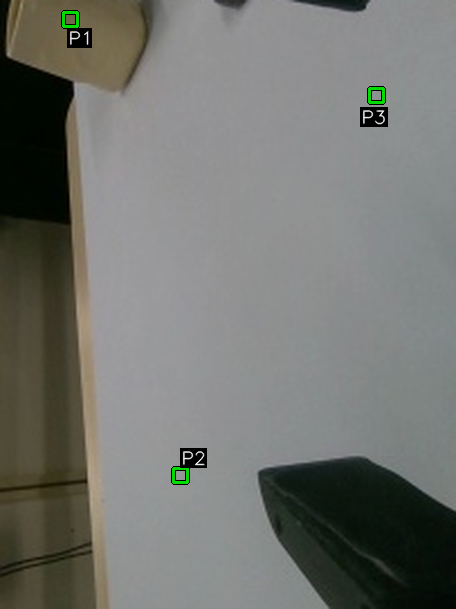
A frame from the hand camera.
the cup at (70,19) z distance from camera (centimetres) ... 41.2
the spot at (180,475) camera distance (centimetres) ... 31.8
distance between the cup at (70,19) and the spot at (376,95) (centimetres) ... 32.4
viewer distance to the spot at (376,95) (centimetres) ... 21.0
